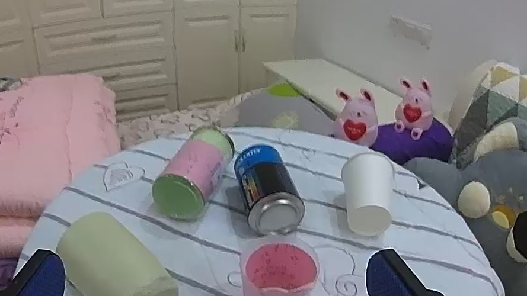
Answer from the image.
Query: If you stood opposite the camera facing the lens, which side is the pale green cup @ [118, 279] on, left or right?
Result: right
Query: Sweeping upward from the bottom border of the picture, would the pale green cup @ [118, 279] be reached after the white paper cup @ [367, 193]?
Result: no
Query: If you stood where the camera is, facing the same way, which way, right or left, would you turn your head to look straight at the white paper cup @ [367, 193]?
Result: right
Query: If a cord tied at the lens exactly reached the pink-and-green can @ [192, 173], would it be too short for the pale green cup @ [118, 279]?
Result: no
